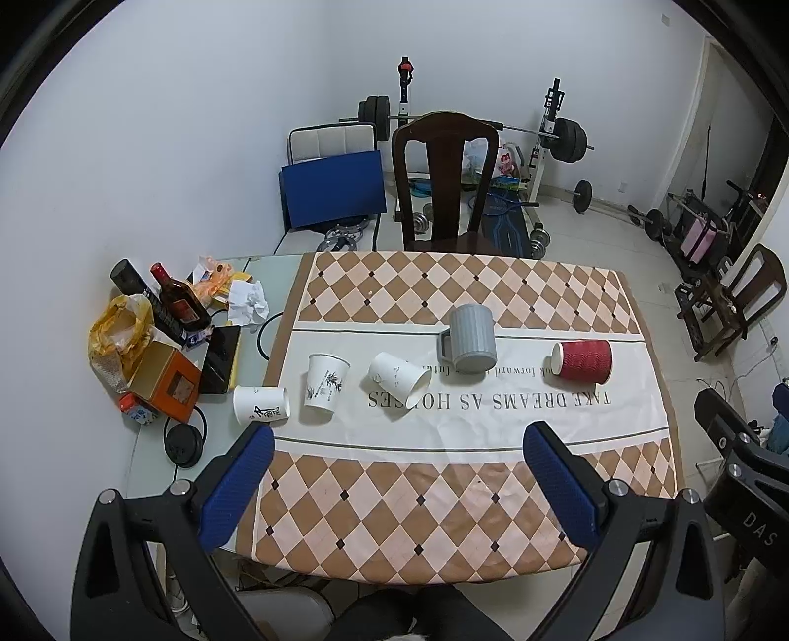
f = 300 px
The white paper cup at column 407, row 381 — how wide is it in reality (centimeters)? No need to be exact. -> 6
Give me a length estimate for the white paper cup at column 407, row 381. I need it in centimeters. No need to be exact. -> 11
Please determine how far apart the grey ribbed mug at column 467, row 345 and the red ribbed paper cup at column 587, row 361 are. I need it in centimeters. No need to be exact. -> 23
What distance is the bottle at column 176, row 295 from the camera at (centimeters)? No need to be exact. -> 51
